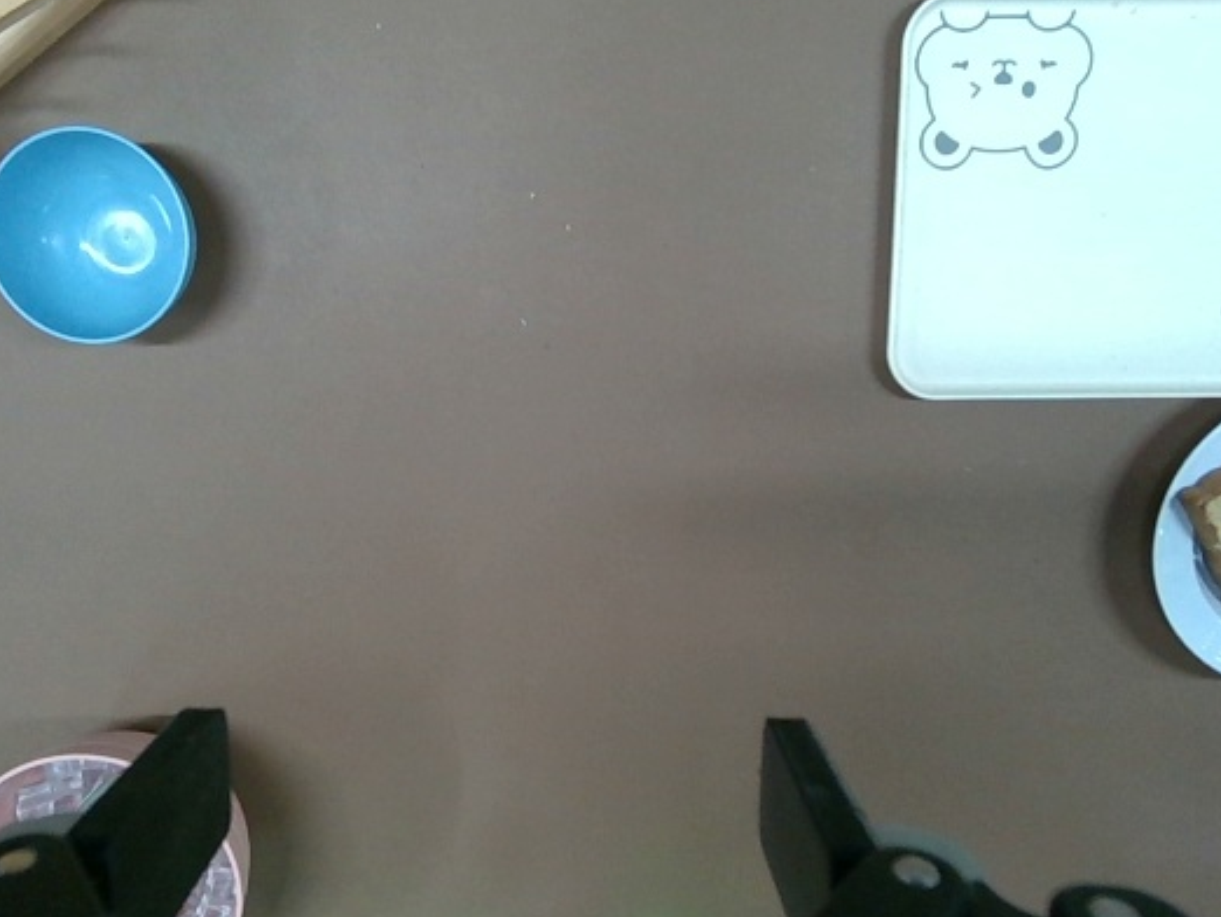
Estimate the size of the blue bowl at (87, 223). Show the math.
Real size ≈ 13.1 cm
Edges: (14, 307), (156, 164)
Size in pixels = √((156 − 14)² + (307 − 164)²) = 202 px
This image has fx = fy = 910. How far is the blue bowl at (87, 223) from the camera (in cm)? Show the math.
Distance = focal length × real size ÷ size in pixels = 910 × 13.1 ÷ 202 = 59.0 cm
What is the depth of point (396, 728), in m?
0.678
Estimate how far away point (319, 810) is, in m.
0.690
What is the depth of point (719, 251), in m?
0.617
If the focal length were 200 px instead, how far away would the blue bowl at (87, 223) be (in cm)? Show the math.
Distance = focal length × real size ÷ size in pixels = 200 × 13.1 ÷ 202 = 13.0 cm
